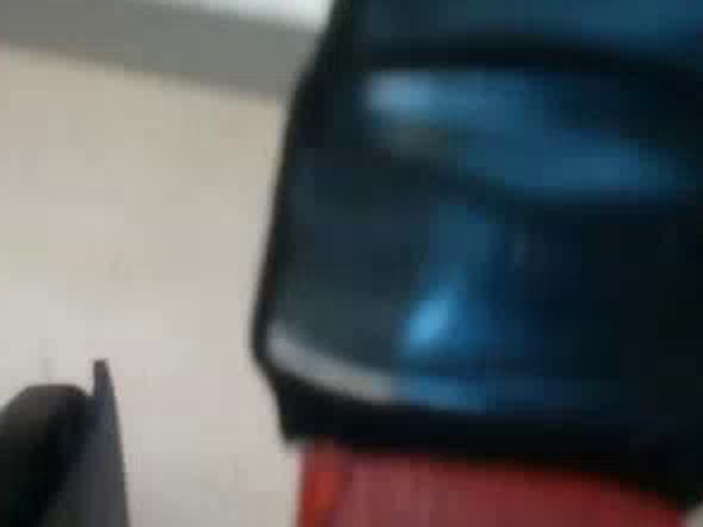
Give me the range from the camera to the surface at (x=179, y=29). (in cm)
It's 20.0 centimetres away.

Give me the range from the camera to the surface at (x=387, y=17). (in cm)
It's 9.5 centimetres away.

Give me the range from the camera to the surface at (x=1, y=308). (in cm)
It's 24.8 centimetres away.

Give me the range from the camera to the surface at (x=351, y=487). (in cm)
It's 9.4 centimetres away.

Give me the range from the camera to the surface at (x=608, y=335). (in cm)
It's 8.8 centimetres away.

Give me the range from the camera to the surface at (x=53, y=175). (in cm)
It's 25.0 centimetres away.

